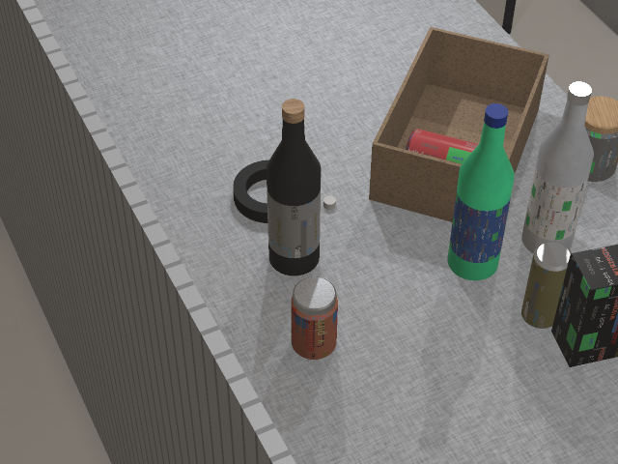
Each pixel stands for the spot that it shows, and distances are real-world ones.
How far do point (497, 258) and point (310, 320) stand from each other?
1.074 feet

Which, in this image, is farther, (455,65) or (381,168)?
(455,65)

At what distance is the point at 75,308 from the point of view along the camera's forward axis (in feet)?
7.328

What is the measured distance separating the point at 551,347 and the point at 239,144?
61.4 cm

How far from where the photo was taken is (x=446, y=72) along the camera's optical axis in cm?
205.0

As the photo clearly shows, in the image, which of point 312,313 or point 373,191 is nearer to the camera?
point 312,313

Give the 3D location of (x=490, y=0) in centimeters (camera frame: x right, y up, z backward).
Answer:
(55.1, 70.4, -369.2)

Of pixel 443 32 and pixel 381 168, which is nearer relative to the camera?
pixel 381 168

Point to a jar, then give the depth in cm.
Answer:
[314,318], 162.1 cm

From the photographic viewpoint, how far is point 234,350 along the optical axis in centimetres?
170.3

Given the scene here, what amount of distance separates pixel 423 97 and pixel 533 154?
0.218m

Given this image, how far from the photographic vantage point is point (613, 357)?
1.695m

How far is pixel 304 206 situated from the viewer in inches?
66.52

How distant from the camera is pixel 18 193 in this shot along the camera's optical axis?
247.4 cm

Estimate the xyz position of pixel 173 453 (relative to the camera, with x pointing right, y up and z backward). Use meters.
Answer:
(-0.193, -0.316, -1.729)

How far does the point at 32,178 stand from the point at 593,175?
978mm

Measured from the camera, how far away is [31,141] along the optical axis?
2.009m

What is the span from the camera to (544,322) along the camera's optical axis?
1.716 metres
